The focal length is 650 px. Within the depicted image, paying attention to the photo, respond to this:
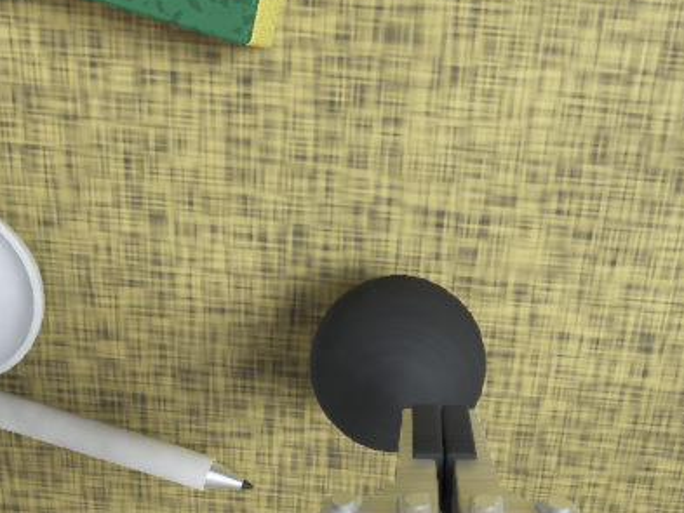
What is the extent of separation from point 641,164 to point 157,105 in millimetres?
191

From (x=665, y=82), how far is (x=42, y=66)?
23.9 centimetres

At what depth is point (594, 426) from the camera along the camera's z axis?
279 mm

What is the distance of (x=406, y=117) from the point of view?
0.254 metres

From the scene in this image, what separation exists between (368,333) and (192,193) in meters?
0.102

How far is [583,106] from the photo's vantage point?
24.5cm

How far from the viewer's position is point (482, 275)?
26.7cm

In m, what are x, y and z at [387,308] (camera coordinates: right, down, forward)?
(0.016, 0.018, 0.222)

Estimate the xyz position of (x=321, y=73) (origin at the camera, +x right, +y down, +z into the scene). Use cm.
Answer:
(-0.8, -7.0, 25.4)

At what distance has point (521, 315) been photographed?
270mm

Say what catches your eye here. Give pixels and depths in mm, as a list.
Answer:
- marker (80, 433): 294 mm
- ball (394, 357): 213 mm

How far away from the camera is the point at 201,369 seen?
0.294m

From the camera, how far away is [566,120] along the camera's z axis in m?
0.247

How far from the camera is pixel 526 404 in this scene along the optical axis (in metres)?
0.280
